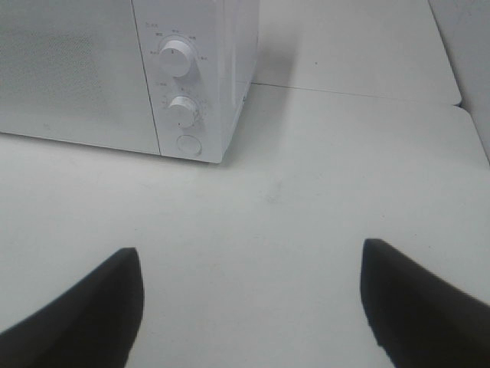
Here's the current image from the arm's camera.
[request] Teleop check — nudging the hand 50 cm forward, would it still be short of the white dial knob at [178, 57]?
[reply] no
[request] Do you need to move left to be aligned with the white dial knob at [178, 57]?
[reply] yes
